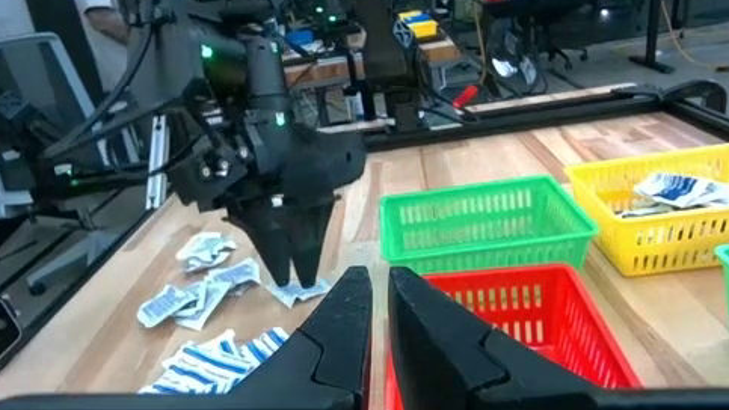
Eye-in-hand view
Depth estimate for point x=421, y=139, please.
0.75 meters
Please report the distance between the lens and point x=711, y=18.
4.97 meters
Checking: how far is point x=394, y=109 from point x=231, y=154?
0.44 meters
Say the depth of point x=527, y=3.
4.03 meters
